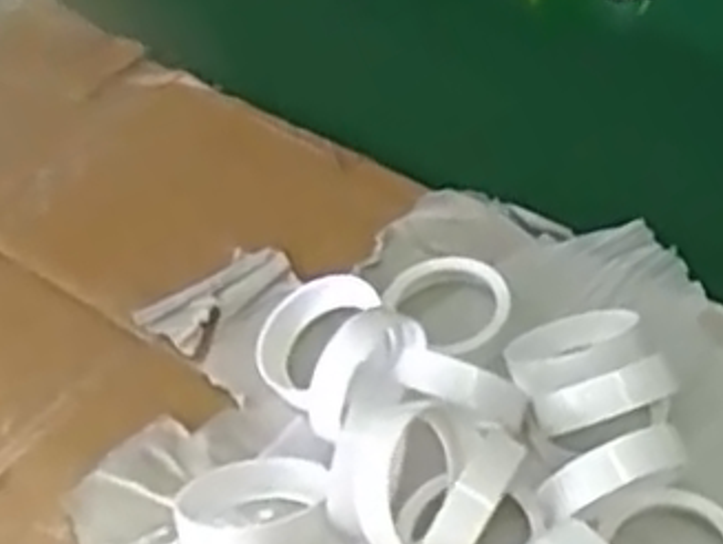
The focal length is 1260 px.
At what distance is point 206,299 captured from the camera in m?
0.543

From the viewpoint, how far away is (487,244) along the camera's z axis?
55.0cm

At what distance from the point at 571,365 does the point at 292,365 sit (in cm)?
12.0

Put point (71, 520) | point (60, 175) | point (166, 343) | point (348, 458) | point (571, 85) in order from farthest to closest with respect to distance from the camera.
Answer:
1. point (571, 85)
2. point (60, 175)
3. point (166, 343)
4. point (71, 520)
5. point (348, 458)

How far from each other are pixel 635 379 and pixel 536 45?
378 millimetres

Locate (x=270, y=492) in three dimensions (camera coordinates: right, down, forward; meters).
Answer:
(-0.032, 0.079, 0.467)

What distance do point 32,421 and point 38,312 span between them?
5.6 cm

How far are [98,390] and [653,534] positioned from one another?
0.741 ft

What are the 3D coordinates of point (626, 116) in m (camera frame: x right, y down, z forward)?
(0.161, -0.095, 0.752)

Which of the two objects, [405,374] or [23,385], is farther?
[23,385]

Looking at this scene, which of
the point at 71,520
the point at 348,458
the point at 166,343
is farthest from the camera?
the point at 166,343

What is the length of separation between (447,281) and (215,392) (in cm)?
10.4

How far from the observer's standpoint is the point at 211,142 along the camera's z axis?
0.614m

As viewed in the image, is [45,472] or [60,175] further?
[60,175]

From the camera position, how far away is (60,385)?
52.6 centimetres

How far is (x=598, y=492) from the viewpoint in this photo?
0.401m

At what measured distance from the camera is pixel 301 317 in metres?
0.516

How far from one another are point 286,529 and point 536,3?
0.419 metres

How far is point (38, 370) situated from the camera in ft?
1.747

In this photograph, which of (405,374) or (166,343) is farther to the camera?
(166,343)

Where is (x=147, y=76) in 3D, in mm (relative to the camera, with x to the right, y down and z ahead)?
(-108, -100, 660)

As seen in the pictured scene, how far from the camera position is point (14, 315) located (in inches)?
21.83

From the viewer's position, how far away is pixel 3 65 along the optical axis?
0.674 meters
